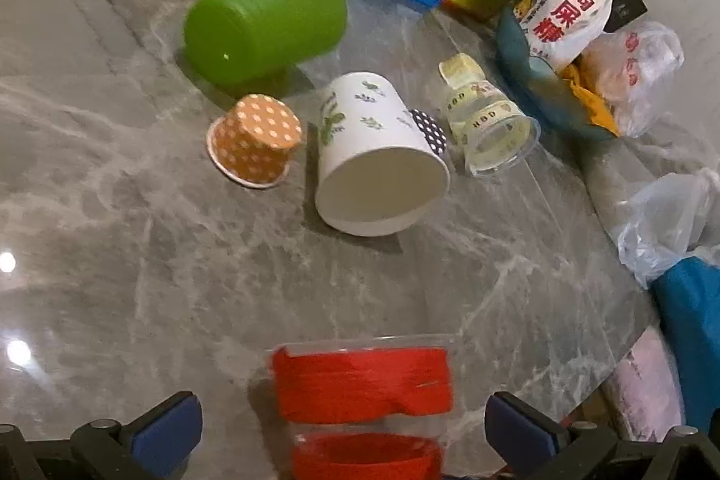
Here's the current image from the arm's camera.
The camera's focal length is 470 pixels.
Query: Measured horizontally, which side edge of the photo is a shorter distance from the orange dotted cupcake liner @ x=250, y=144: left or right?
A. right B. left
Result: B
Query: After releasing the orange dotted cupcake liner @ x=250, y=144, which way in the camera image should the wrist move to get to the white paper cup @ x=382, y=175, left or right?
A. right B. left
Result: A
